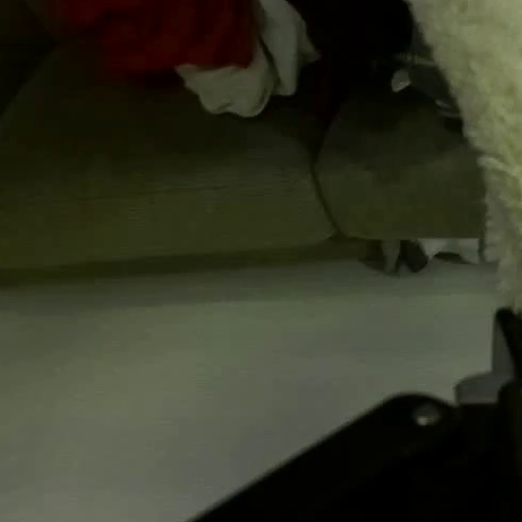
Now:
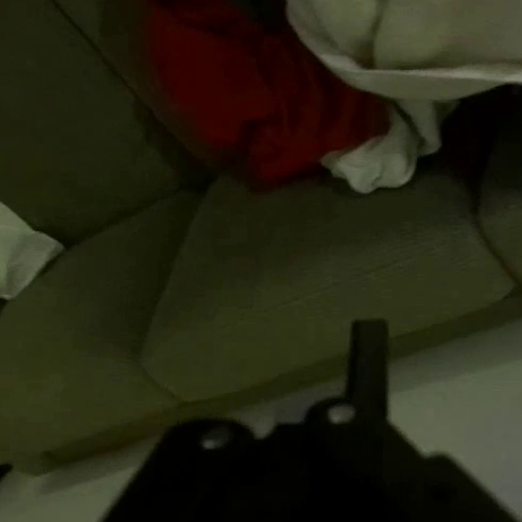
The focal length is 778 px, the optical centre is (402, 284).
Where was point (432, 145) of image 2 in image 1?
[287, 89]
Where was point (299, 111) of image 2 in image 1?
[167, 17]
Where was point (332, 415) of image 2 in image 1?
on the gripper
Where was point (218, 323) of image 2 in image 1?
[35, 199]
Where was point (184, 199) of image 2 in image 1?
[17, 58]
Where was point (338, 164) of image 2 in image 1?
[194, 79]
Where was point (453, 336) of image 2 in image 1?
[267, 263]
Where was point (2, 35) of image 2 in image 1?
out of view
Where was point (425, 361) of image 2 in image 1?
[236, 279]
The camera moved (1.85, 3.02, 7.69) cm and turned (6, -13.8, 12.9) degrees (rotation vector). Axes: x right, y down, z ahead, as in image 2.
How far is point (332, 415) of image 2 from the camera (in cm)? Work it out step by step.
Match in image 1: it moves with the camera, so can't triangulate
Depth ≈ 12.1 cm
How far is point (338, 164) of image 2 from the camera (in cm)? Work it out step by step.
Match in image 1: (194, 79)
Lens distortion: small
With the camera's turn undone = (194, 79) rotated by (-6, 13.8, -12.9) degrees = (358, 198)
Shift in y = 198 - 164 = 34 px
Pixels from centre = 198 - 284 = -86 px
Depth = (focal length * move down - pixels from centre * move ahead) / shift = (778 * 3.02 - (-86) * 7.69) / 34 = (2349.56 - (-661.34)) / 34 = 3010.9 / 34 = 88.6 cm
